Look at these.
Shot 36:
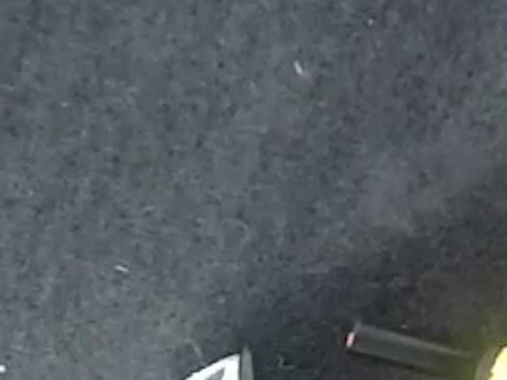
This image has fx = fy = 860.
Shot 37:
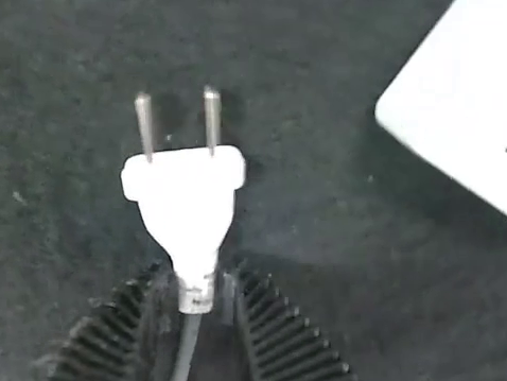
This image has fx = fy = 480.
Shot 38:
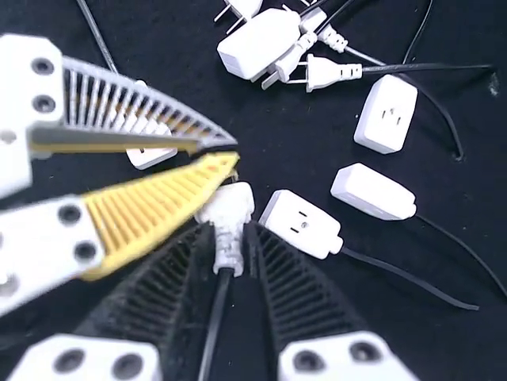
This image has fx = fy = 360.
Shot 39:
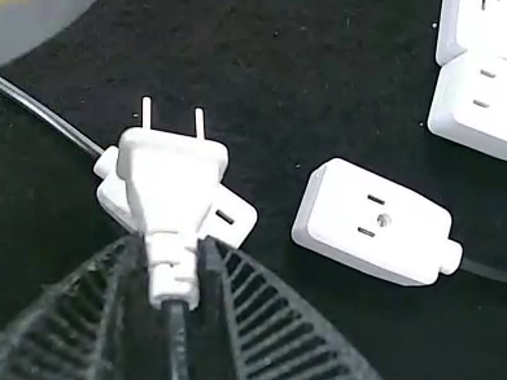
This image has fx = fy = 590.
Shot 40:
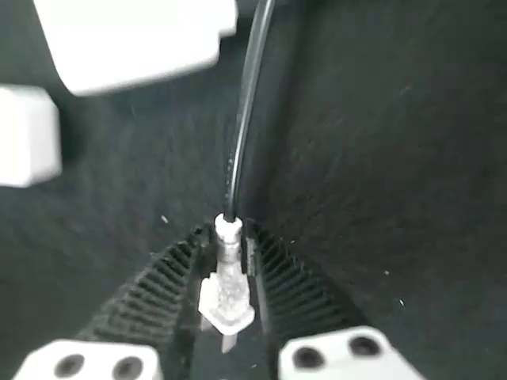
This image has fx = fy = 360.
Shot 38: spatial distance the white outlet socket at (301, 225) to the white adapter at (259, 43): 4.6 inches
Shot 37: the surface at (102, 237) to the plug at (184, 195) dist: 1.0 inches
